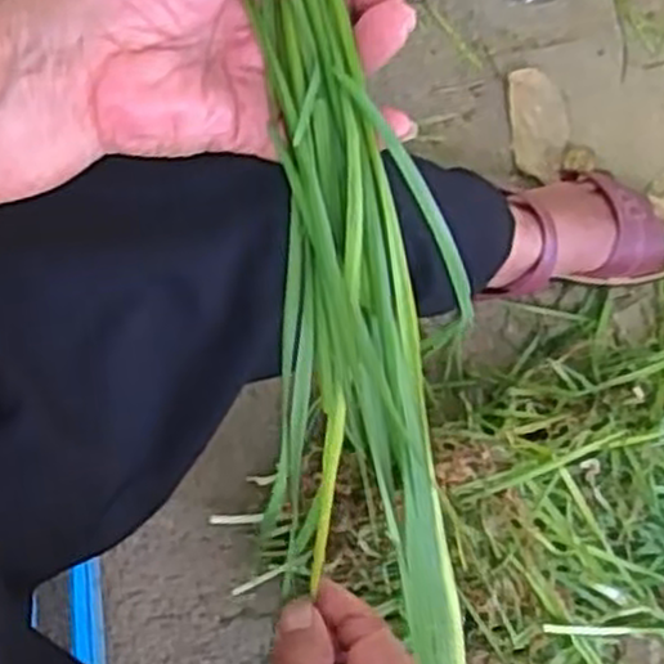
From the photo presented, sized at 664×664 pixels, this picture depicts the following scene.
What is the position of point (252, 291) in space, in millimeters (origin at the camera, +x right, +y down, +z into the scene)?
(-39, -20, 463)

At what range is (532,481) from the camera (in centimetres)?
74.3

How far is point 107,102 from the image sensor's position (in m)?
0.30

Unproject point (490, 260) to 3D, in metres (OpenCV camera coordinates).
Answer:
(0.121, -0.055, 0.765)

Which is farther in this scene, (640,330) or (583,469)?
(640,330)

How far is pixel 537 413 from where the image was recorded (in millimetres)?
803

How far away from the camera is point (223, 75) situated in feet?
1.13

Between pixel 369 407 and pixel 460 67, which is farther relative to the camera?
pixel 460 67

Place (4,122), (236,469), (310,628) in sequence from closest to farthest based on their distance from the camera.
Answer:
(4,122) < (310,628) < (236,469)

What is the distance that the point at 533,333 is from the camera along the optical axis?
889 millimetres

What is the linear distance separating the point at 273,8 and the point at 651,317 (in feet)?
2.11

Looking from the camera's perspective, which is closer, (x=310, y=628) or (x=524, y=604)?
(x=310, y=628)

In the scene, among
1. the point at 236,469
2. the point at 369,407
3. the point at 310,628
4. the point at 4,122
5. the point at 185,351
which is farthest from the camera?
the point at 236,469

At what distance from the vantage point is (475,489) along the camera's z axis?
2.377 ft

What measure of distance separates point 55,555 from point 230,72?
22.8cm

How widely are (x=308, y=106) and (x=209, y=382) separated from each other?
18.0 centimetres

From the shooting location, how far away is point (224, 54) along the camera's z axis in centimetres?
34.7

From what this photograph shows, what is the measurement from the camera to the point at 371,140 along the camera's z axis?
0.34 m

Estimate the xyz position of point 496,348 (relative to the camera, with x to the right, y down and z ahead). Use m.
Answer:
(0.143, 0.014, 0.879)

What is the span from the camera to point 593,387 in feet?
2.70

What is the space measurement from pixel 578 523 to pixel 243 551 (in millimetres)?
264

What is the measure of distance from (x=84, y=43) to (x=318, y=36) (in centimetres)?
8.4

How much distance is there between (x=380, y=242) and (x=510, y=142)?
2.068 ft
